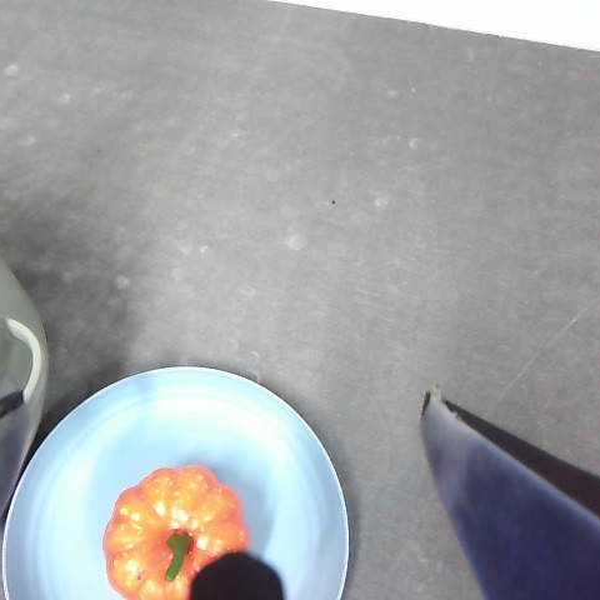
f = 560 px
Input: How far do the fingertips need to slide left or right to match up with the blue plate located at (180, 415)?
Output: 0.032 m left
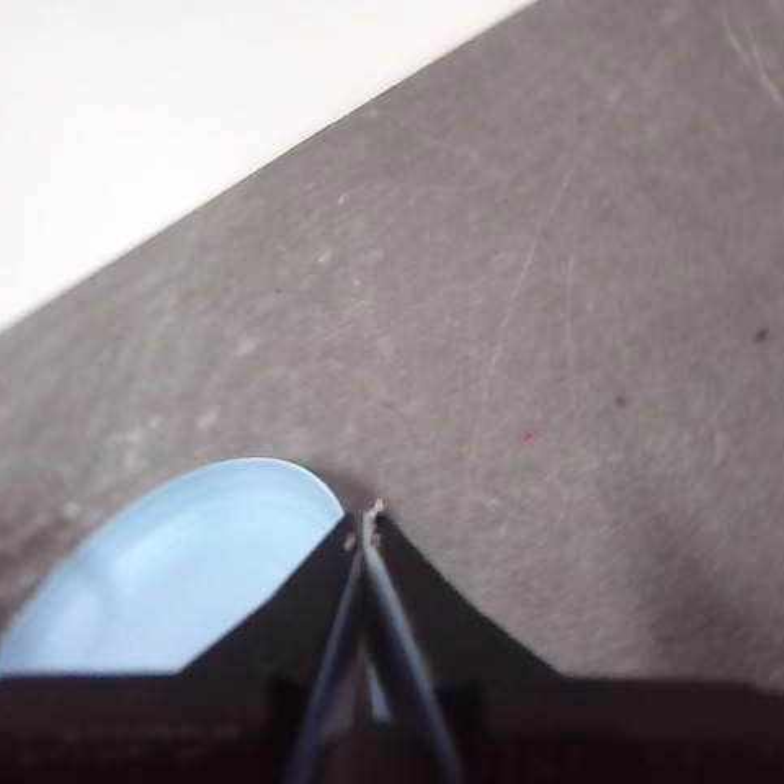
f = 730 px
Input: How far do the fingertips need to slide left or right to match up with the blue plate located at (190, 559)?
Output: 0.082 m left
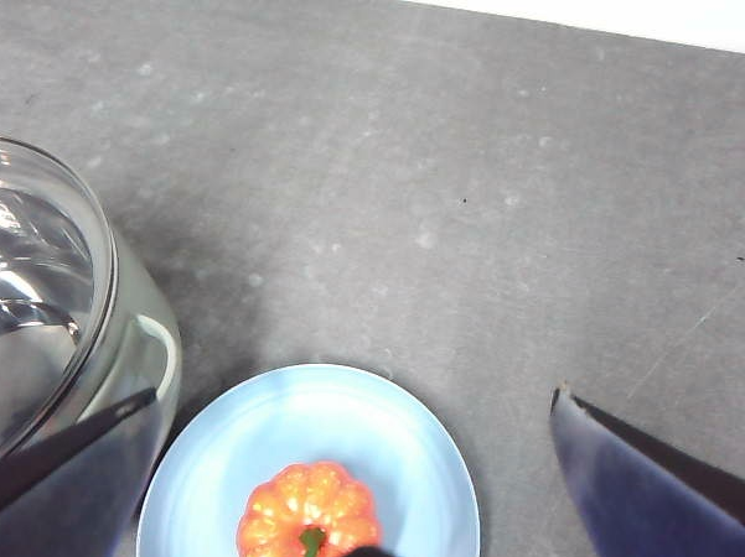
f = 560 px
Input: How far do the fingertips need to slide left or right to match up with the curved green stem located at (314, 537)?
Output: 0.023 m left
